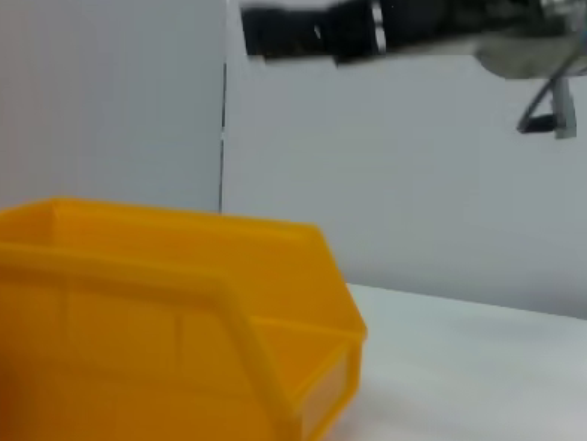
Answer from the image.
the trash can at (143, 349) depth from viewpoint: 43.7 cm
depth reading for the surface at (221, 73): 92.2 cm
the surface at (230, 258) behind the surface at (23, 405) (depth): 8.1 cm
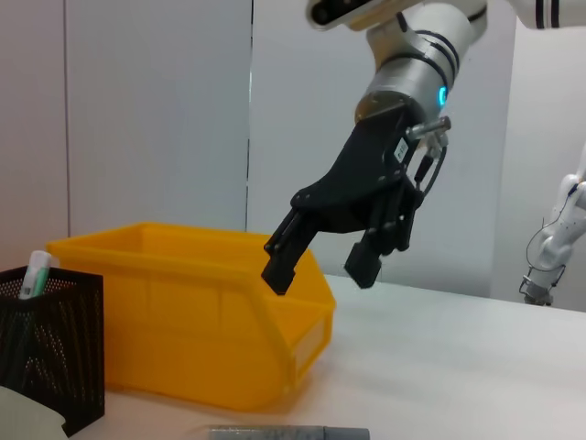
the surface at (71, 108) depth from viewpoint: 57.3 cm
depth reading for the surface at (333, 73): 86.9 cm
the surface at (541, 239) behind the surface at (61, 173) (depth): 131.8 cm
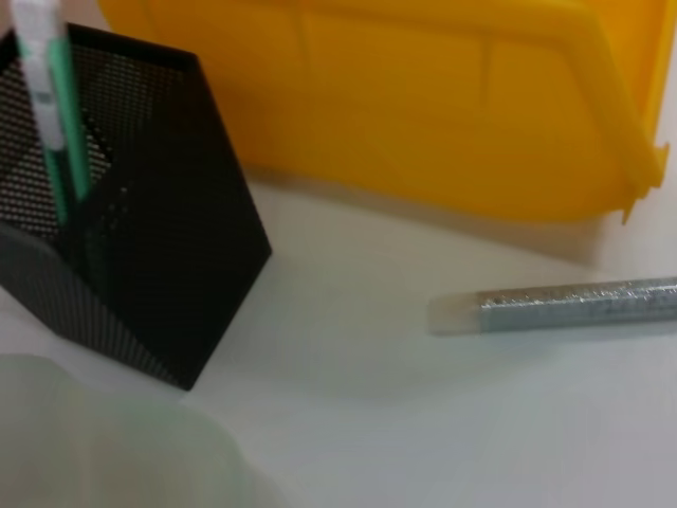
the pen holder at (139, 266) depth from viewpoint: 20.2 cm
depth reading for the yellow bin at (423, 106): 22.8 cm
